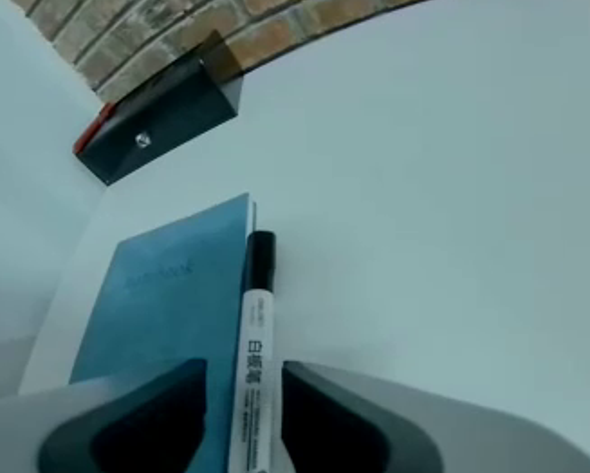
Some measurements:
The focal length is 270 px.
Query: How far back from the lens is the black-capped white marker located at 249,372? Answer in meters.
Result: 0.122 m.
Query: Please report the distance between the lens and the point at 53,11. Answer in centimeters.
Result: 24.4 cm.
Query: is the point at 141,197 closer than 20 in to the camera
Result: Yes.
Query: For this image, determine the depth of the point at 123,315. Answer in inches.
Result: 6.6 in.
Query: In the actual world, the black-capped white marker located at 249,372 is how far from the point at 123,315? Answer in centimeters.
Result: 11.3 cm.
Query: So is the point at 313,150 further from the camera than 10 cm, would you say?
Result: Yes.
